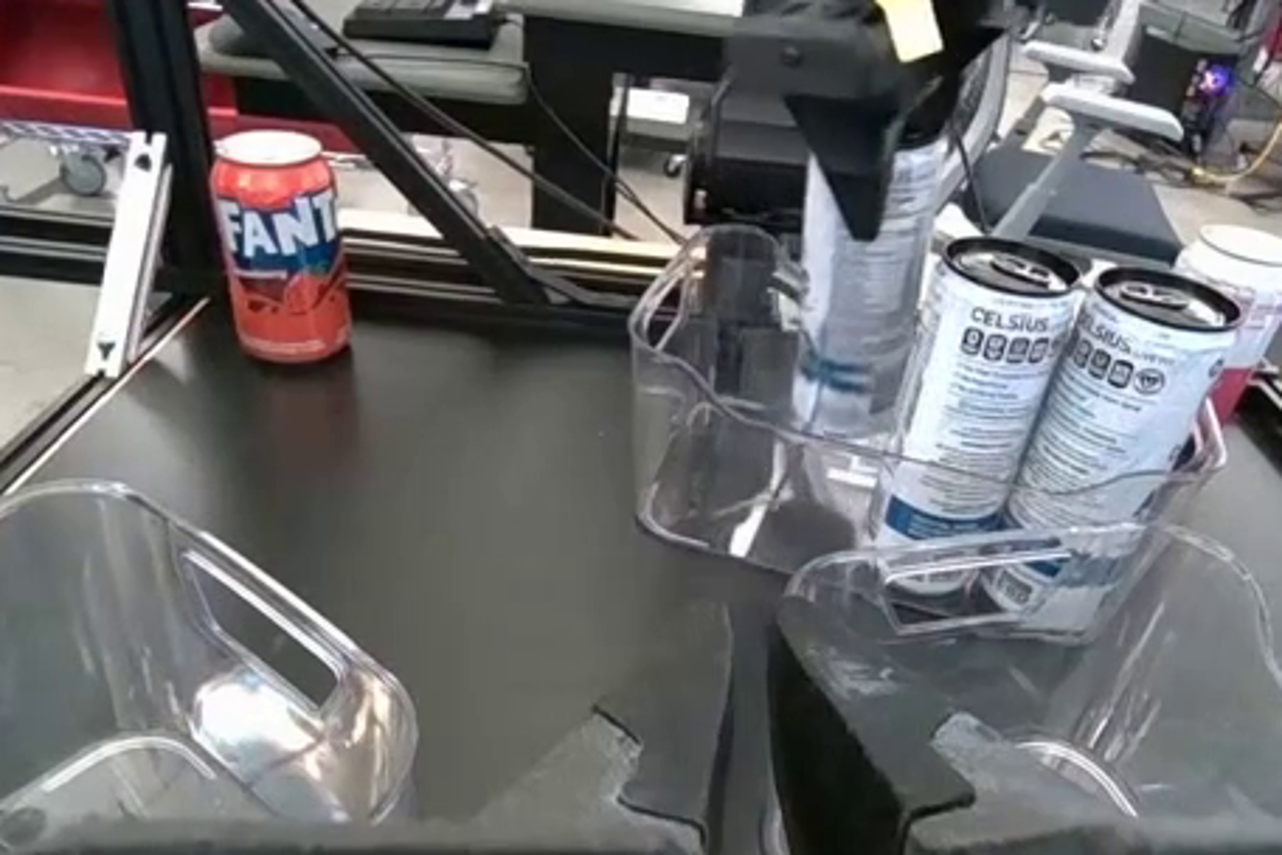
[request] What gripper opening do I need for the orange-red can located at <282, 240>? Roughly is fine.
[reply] I'd put it at 6 cm.
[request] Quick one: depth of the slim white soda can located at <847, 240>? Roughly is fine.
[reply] Close to 39 cm.
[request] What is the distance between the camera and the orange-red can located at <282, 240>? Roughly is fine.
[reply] I'd estimate 50 cm.
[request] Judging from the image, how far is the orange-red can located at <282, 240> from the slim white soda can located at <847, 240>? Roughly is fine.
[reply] Roughly 31 cm.
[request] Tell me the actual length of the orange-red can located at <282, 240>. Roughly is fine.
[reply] Probably 13 cm.
